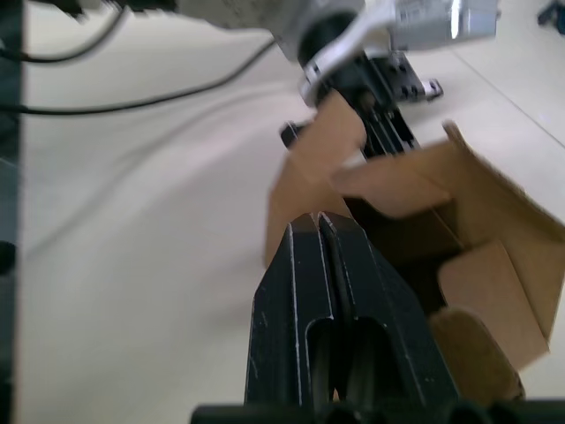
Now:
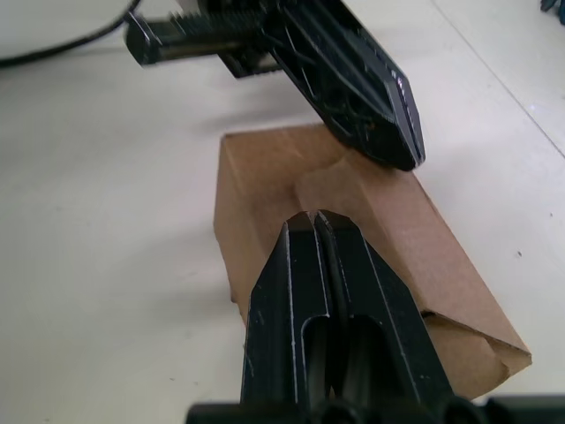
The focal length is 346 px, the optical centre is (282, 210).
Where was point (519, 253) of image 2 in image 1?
hidden
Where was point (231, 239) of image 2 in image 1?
hidden
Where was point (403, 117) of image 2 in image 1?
moved
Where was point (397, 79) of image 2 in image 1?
moved
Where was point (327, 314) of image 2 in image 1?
on the gripper
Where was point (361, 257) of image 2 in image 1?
on the gripper
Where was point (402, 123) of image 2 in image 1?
moved
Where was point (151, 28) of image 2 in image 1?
moved
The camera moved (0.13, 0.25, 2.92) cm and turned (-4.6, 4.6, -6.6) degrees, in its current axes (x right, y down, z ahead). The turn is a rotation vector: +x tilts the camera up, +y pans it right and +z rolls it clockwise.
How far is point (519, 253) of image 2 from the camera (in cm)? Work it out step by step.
Same point in image 1: hidden, so can't triangulate
Depth ≈ 18.3 cm
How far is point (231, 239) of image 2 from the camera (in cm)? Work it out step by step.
Same point in image 1: hidden, so can't triangulate
Depth ≈ 13.0 cm
